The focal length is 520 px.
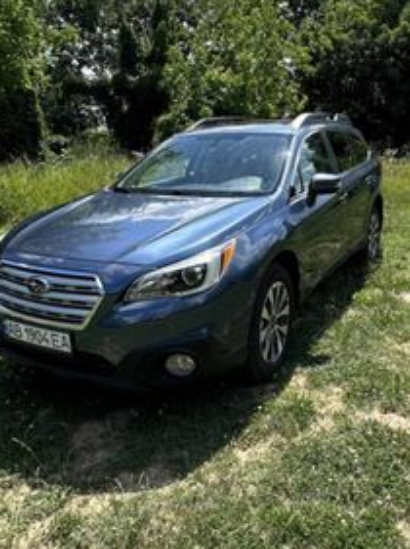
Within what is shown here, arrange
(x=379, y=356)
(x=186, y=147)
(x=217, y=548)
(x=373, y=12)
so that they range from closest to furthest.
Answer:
(x=217, y=548), (x=379, y=356), (x=186, y=147), (x=373, y=12)

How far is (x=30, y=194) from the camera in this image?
852cm

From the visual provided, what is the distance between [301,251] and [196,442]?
1511 millimetres

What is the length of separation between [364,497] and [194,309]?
1.20 m

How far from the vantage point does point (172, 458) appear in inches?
111

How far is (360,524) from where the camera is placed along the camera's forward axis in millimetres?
2280

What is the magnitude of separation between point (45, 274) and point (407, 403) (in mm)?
2251

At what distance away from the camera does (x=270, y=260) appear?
3.26m

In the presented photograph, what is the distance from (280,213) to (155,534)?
2045 mm

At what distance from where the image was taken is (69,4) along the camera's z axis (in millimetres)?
23008

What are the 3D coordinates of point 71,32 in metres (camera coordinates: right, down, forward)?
(-3.12, -5.75, 12.07)

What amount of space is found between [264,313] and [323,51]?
62.4ft

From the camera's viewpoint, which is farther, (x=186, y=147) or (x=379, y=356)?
(x=186, y=147)

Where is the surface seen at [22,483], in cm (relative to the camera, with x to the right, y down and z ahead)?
(-88, 100, 273)

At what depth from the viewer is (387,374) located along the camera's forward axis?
3.43 meters

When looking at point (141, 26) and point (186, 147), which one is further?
point (141, 26)

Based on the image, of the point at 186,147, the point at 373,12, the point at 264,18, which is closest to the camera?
the point at 186,147

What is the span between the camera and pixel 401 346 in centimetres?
382

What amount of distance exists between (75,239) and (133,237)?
0.39m

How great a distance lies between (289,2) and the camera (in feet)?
80.3

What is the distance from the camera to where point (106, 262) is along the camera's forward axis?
116 inches

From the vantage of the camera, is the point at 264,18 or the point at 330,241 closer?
the point at 330,241

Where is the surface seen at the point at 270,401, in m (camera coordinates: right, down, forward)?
(0.41, 0.76, 3.25)
